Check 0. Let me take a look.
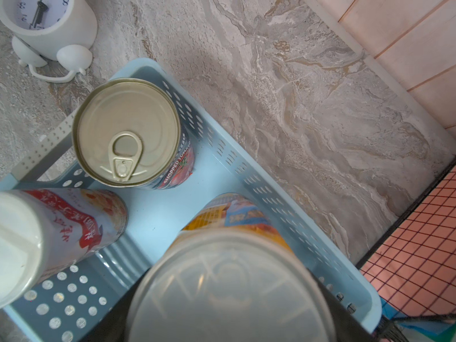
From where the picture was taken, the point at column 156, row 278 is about six centimetres away.
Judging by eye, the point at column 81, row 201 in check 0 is seventeen centimetres from the camera.
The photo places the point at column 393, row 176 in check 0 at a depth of twenty-six centimetres.
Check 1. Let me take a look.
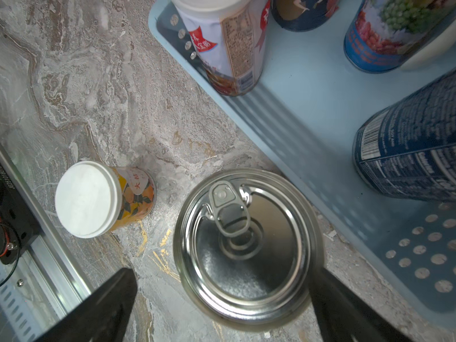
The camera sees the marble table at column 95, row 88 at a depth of twenty-six centimetres.
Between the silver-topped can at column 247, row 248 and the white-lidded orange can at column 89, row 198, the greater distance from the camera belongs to the white-lidded orange can.
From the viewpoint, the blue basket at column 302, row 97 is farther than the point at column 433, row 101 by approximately ten centimetres.
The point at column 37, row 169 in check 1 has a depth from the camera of twenty-seven centimetres.
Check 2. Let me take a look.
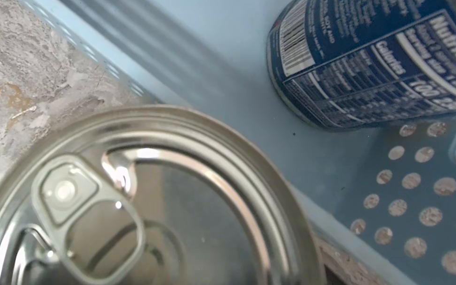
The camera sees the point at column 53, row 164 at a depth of six centimetres.
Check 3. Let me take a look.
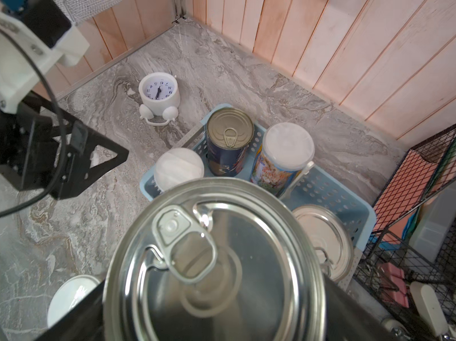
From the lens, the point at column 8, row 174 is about fifteen centimetres away.
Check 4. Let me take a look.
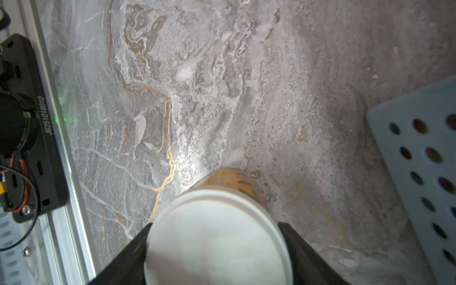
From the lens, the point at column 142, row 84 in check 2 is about eleven centimetres away.
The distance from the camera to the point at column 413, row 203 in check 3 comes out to twenty-nine centimetres.
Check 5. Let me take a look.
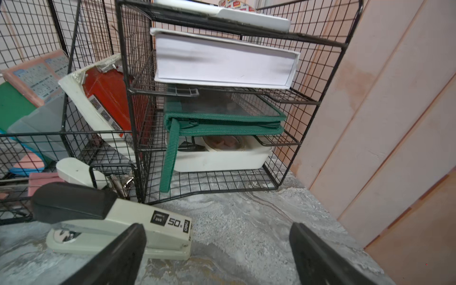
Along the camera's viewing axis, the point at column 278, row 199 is twenty-six centimetres out.
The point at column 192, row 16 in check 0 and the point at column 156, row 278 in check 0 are thirty-two centimetres apart.
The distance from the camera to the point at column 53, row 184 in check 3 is sixteen centimetres.
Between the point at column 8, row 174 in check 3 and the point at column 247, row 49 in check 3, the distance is fifty-nine centimetres.
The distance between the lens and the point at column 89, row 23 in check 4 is eighteen centimetres.
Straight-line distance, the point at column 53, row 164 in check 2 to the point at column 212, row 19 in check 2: sixteen centimetres.
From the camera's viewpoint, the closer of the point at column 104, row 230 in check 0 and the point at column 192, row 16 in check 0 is the point at column 104, row 230 in check 0.
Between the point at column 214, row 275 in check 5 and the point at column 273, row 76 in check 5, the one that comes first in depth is the point at column 214, row 275 in check 5.
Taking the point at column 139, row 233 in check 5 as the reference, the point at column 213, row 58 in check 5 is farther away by nine centimetres.
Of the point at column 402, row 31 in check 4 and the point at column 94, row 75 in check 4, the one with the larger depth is the point at column 94, row 75 in check 4.
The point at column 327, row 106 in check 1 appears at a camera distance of twenty-one centimetres.
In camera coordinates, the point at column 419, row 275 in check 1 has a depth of fourteen centimetres.
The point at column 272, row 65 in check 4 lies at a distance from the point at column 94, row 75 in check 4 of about eighteen centimetres.
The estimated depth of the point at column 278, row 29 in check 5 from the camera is twenty-one centimetres.
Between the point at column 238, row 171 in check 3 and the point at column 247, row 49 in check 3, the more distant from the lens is the point at column 247, row 49 in check 3.
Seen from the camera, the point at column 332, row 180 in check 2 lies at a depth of twenty-two centimetres.
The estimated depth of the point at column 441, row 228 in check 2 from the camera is seventeen centimetres.
